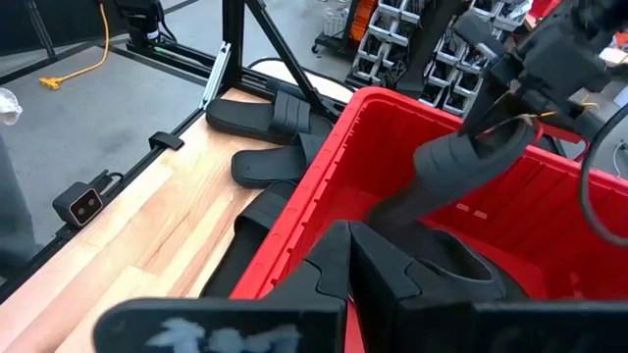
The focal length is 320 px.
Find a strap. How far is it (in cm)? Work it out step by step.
Location: (290, 116)
Opposite edges: (274, 111), (308, 117)
Apparent span = √((308 − 274)² + (117 − 111)²) = 35 px
True span ≈ 7.2 cm
Depth = focal length × true span / apparent span = 320 × 7.2 / 35 = 65.8 cm
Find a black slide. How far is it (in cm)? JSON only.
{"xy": [262, 167], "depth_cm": 57.1}
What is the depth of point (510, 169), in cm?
46.3
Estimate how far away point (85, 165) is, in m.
1.541
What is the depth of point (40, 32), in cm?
193.8
